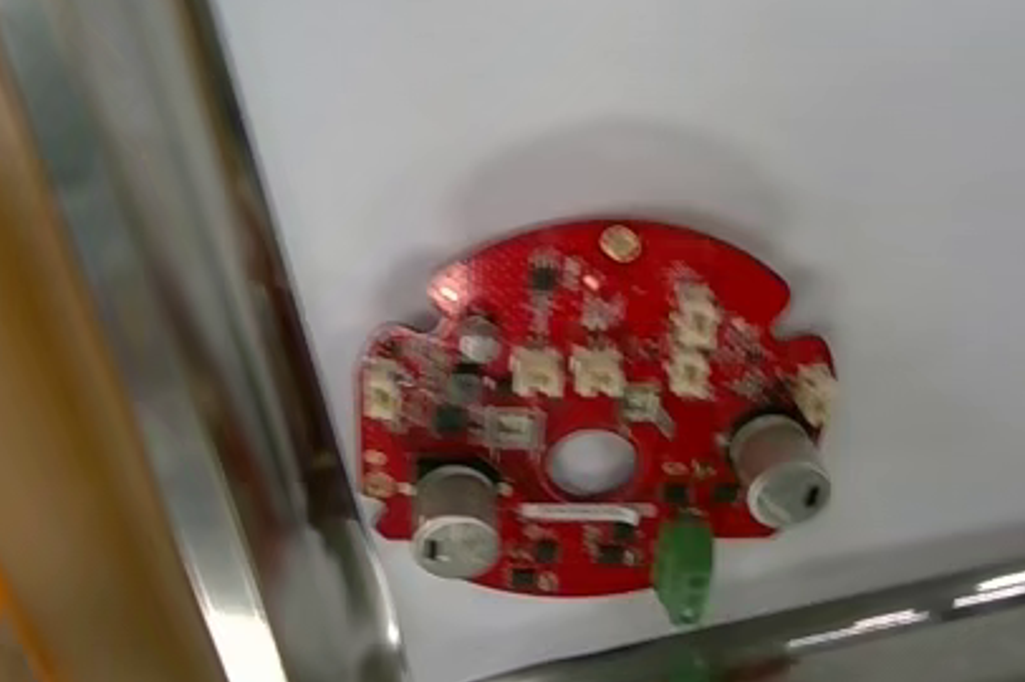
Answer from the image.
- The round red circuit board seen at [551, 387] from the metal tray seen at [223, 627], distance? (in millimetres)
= 73
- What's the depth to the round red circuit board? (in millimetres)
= 182
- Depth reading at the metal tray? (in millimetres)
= 177
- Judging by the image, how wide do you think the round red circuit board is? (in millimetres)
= 87
